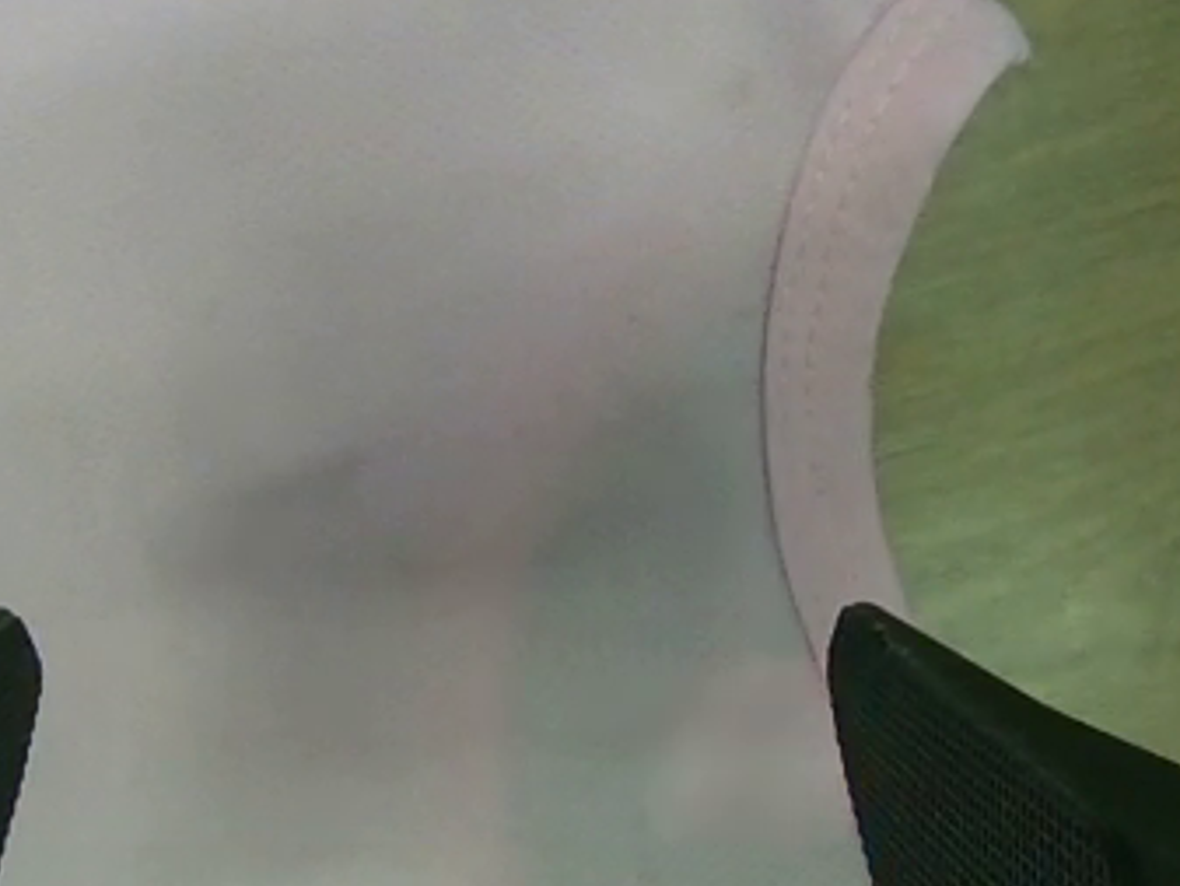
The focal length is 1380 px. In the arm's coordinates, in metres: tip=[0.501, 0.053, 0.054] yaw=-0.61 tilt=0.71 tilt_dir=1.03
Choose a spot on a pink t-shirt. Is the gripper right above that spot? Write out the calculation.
Pink t-shirt: at (232, 145)
Going straight down, the gripper lands at: (448, 569)
Offset right in the picture ≈ -0.025 m
Offset up in the picture ≈ 0.055 m
Picture right, in the arm's axes = (cos(yaw), sin(yaw)) = (cos(-0.61), sin(-0.61)) = (0.820, -0.573)
Picture up, in the arm's axes = (-sin(yaw), cos(yaw)) = (0.573, 0.820)
Move = offset right × picture right + offset up × picture up = -0.025 × (0.820, -0.573) + 0.055 × (0.573, 0.820) = (0.011, 0.059) m
New position = tip + move = (0.501, 0.053) + (0.011, 0.059) = (0.512, 0.112) m
Distance to move = √(0.011² + 0.059²) = 0.060 m
Lined up (within 0.02 m)? 0.060 ≥ 0.02, so no
